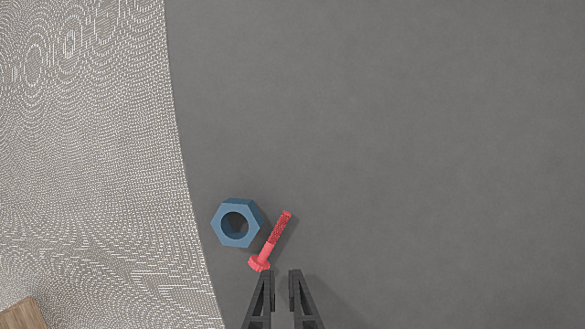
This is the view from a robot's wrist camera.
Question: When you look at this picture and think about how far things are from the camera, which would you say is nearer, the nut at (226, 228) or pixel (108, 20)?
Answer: The nut at (226, 228).

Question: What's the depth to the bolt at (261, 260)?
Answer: 129 millimeters.

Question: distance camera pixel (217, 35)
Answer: 127 millimeters.

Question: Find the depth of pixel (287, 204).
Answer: 132 millimeters.

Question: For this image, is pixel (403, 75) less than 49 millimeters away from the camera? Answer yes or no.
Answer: No.

